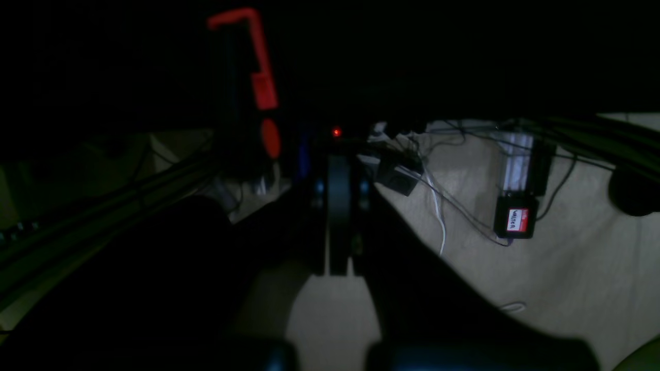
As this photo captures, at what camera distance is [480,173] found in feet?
2.968

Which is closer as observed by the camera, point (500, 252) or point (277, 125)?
point (277, 125)

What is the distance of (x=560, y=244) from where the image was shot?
0.949 m

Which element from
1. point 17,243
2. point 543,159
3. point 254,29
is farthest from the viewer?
point 543,159

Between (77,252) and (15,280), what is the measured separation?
69 mm

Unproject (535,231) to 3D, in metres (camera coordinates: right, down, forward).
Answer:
(0.682, 0.145, 0.949)

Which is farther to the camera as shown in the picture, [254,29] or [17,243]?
[17,243]

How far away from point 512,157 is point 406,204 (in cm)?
35.2

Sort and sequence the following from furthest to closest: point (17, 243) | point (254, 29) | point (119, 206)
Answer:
point (119, 206) → point (17, 243) → point (254, 29)

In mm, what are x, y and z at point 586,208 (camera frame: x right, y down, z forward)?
(814, 66, 899)

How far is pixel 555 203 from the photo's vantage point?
0.910 m

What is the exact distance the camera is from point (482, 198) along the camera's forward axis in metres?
0.929

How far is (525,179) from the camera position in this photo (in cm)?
84.7

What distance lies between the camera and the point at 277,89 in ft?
0.574

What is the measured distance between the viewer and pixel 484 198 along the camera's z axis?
0.927 metres

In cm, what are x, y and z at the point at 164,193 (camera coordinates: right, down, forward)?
(-31.5, 0.9, 51.6)

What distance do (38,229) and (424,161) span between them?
896mm

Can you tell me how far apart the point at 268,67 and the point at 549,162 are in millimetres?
938

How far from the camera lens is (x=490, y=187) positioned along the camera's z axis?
91.2cm

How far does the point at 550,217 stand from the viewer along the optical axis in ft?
3.041

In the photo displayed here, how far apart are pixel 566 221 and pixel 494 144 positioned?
37.2cm

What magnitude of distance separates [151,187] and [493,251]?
1.049m
